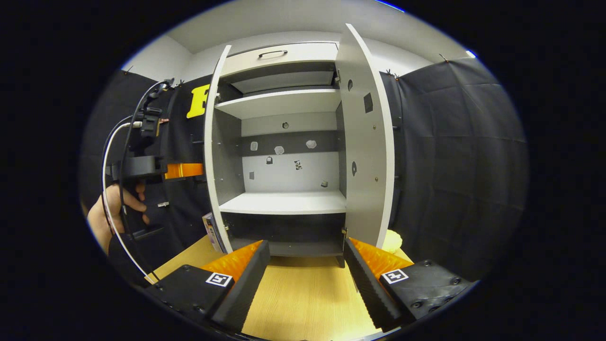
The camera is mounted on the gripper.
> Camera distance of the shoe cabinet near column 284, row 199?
The shoe cabinet near column 284, row 199 sits about 60.3 cm away.
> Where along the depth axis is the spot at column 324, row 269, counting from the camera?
The depth is 50.5 cm.
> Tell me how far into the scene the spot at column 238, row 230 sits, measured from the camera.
62.7 cm, roughly.
